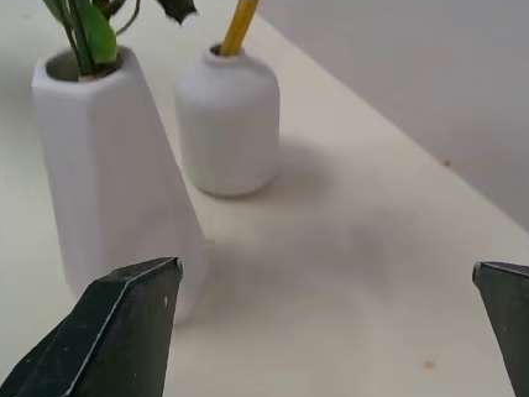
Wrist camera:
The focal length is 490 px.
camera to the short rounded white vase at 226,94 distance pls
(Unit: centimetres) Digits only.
30.0

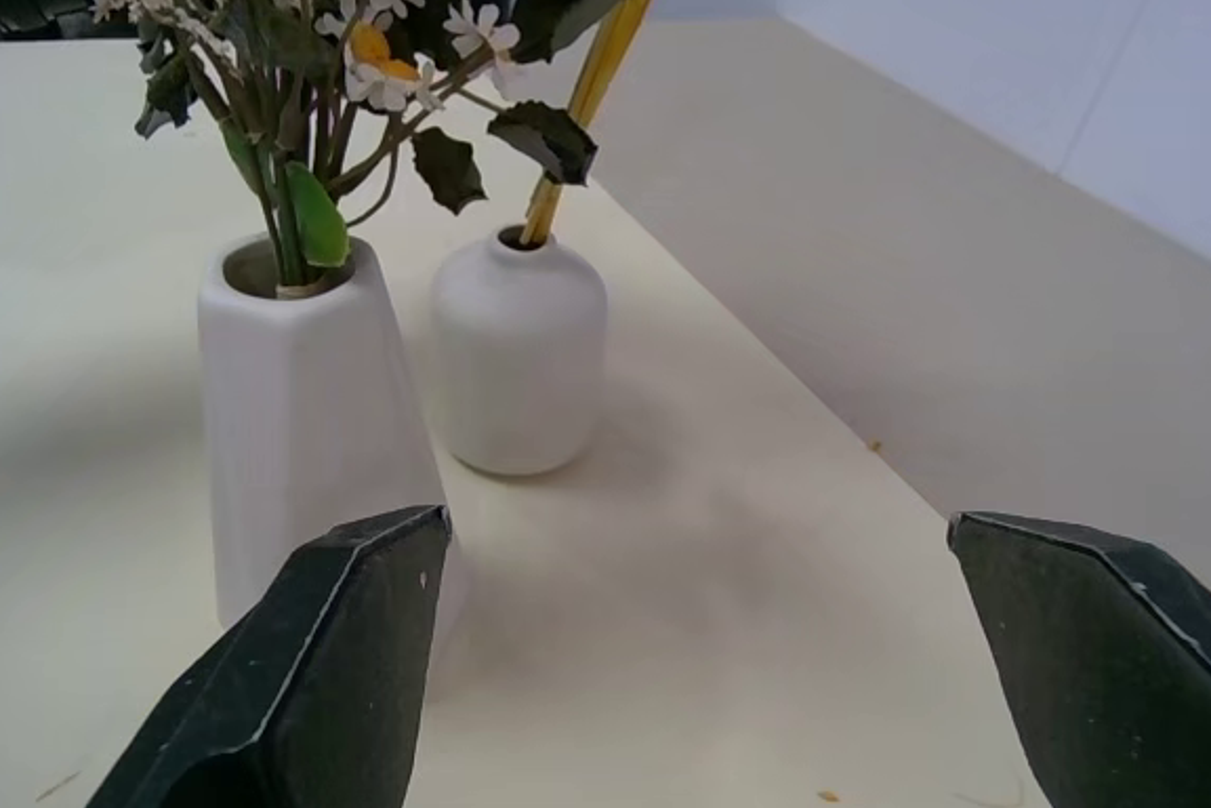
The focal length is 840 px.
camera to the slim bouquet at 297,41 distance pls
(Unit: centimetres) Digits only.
16.5

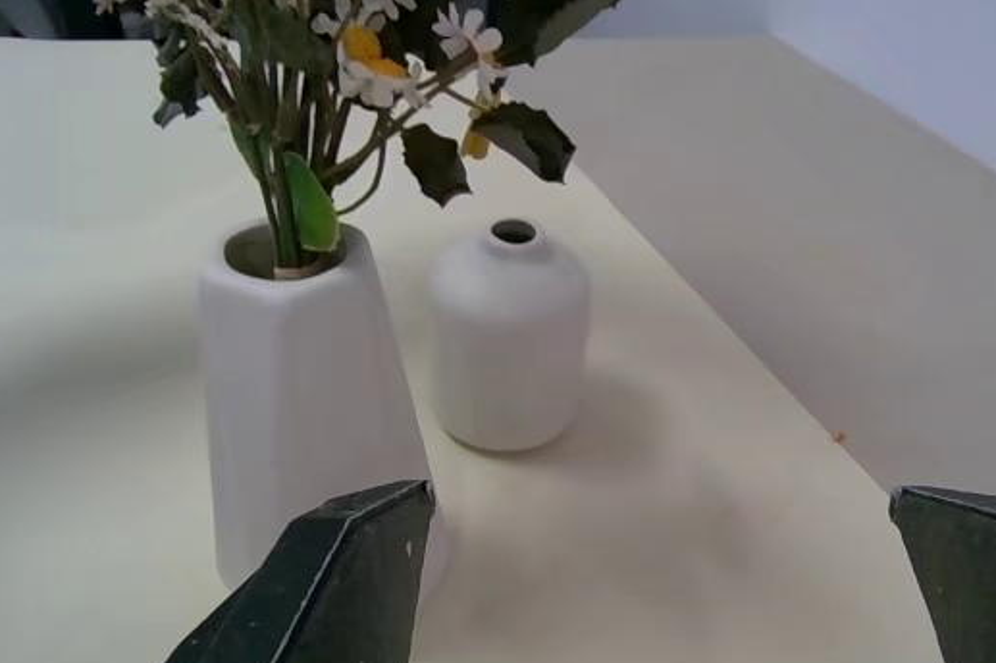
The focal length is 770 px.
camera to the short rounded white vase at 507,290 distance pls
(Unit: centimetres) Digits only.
30.1

